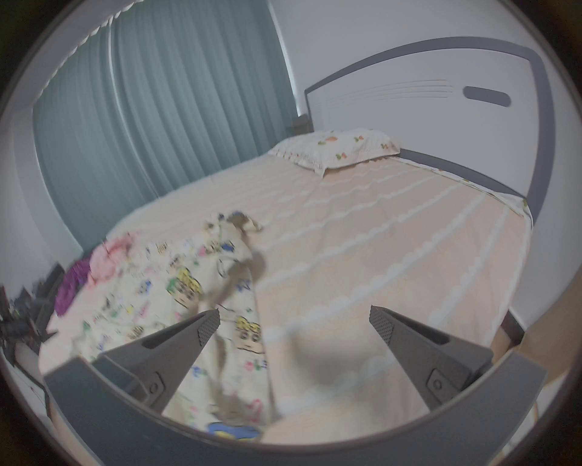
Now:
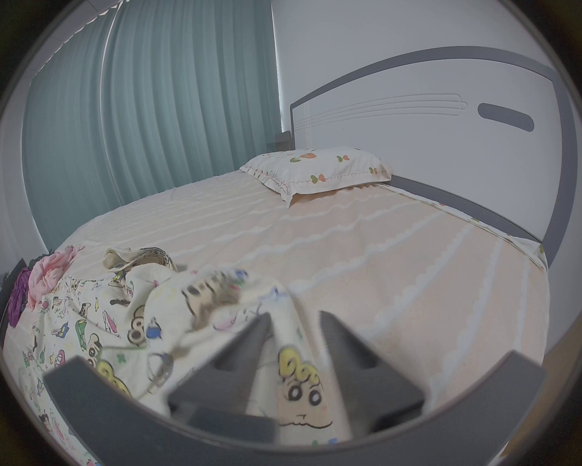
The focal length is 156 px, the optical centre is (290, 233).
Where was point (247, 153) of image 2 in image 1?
[268, 138]
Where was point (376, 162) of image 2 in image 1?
[386, 139]
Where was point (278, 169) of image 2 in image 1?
[309, 151]
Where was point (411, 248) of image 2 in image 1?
[407, 196]
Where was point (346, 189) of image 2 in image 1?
[363, 162]
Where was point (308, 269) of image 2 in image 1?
[343, 208]
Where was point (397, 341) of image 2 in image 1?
[395, 233]
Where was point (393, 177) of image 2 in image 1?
[401, 150]
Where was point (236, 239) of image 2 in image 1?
[293, 199]
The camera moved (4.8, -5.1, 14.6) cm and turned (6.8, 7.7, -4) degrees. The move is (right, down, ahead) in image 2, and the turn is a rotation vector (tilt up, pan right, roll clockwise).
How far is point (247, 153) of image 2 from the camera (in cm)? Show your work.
Same point in image 1: (268, 138)
Lens distortion: too large to triangulate
Estimated depth ~ 138.3 cm
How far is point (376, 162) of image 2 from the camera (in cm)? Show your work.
Same point in image 1: (386, 139)
Lens distortion: too large to triangulate
Estimated depth ~ 47.0 cm
